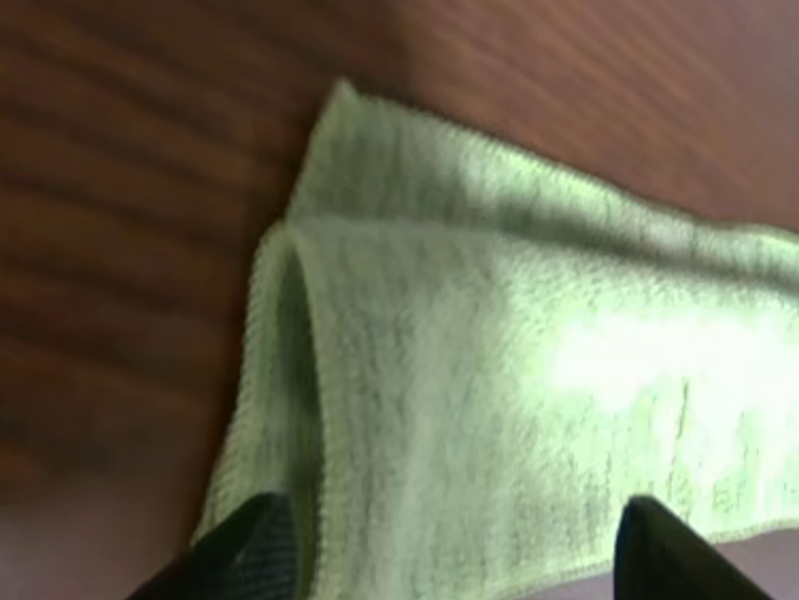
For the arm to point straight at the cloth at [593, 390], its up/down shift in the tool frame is 4 cm down.
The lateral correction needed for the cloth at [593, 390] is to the right.
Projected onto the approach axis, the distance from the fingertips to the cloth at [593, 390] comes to 9 cm.
